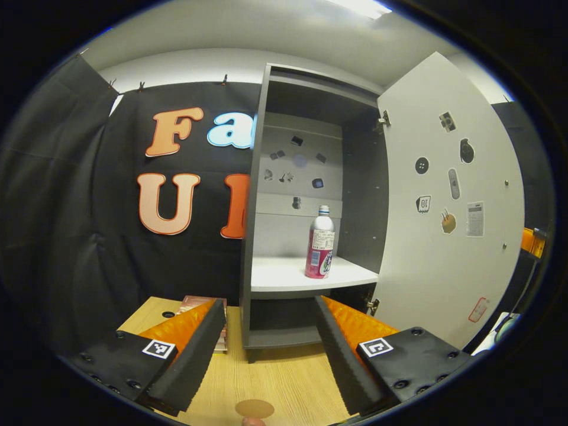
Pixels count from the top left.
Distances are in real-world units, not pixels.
The segment joining point (274, 180) and point (253, 211) has a length of 31.9 cm.
The depth at point (418, 190) is 33.9 cm.
In this photo, of point (179, 193) and point (355, 241), the one closer to the camera is point (355, 241).
The 3D distance between point (355, 241) and point (298, 122) comes to 54.0 cm.
In this image, the depth of point (342, 199) is roughly 68.6 cm.
